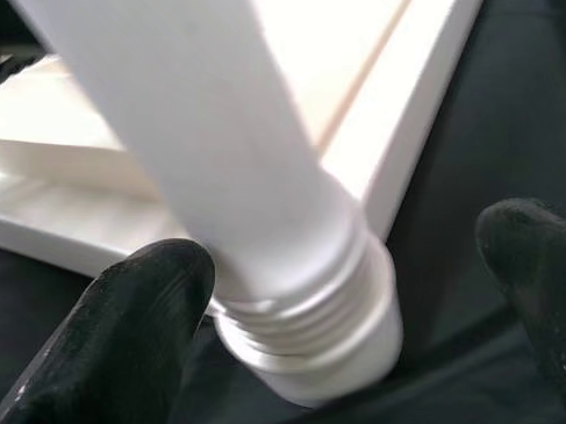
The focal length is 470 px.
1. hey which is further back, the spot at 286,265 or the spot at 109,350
It would be the spot at 286,265.
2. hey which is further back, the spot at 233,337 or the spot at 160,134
It would be the spot at 233,337.
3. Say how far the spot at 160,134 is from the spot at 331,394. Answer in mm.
It comes to 86 mm.
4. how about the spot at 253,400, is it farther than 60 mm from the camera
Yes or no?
Yes
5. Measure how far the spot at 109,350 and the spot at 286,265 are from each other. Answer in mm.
approx 44 mm
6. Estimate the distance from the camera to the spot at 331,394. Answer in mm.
128 mm, roughly.
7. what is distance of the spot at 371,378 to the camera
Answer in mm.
Roughly 130 mm.
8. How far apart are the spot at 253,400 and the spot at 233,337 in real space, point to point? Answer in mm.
Close to 36 mm.
